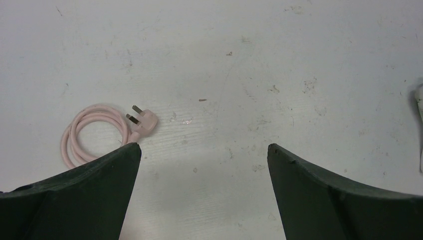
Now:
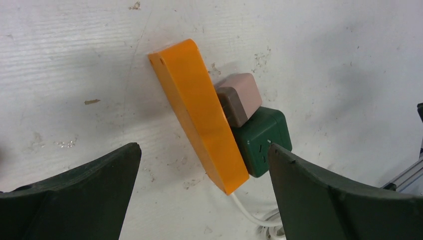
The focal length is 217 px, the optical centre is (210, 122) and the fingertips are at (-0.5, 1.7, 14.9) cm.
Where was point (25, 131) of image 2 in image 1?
[169, 111]
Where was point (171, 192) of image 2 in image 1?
[244, 170]
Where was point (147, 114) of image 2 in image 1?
[231, 111]
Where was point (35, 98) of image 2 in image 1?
[177, 94]
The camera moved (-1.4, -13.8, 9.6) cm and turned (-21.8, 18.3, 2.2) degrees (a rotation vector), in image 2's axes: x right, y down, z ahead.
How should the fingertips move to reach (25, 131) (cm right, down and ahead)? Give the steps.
Match in image 1: (169, 111)
Lens distortion: small
With the camera's turn undone = (169, 111) rotated by (21.8, -18.3, -2.2) degrees = (77, 17)
Disparity in y = 17 - 131 = -114 px
Pixels from centre = 17 - 122 = -105 px
Depth = (focal length * move down - pixels from centre * move ahead) / disparity = (217 * (-13.8) - (-105) * 9.6) / (-114) = (-2994.6 - (-1008)) / (-114) = -1986.6 / (-114) = 17.4 cm
Right of the camera ≈ -15.1 cm
Down from the camera ≈ 0.7 cm
Offset = (right, down, depth) - fingertips = (-15.1, 0.7, 17.4) - (-0.5, 1.7, 14.9) = (-14.6, -1.0, 2.5) cm
Between the fingers? no
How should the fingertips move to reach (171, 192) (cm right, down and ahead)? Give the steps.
Match in image 1: (244, 170)
Lens distortion: small
With the camera's turn undone = (244, 170) rotated by (21.8, -18.3, -2.2) degrees = (173, 86)
Disparity in y = 86 - 192 = -106 px
Pixels from centre = 86 - 122 = -36 px
Depth = (focal length * move down - pixels from centre * move ahead) / disparity = (217 * (-13.8) - (-36) * 9.6) / (-106) = (-2994.6 - (-345.6)) / (-106) = -2649 / (-106) = 25.0 cm
Right of the camera = (x - centre x) * depth / focal length = (171 - 210) * 25.0 / 217 = -4.5 cm
Down from the camera = (y - centre y) * depth / focal length = (192 - 122) * 25.0 / 217 = 8.1 cm
Offset = (right, down, depth) - fingertips = (-4.5, 8.1, 25.0) - (-0.5, 1.7, 14.9) = (-4.0, 6.4, 10.1) cm
Between the fingers? no
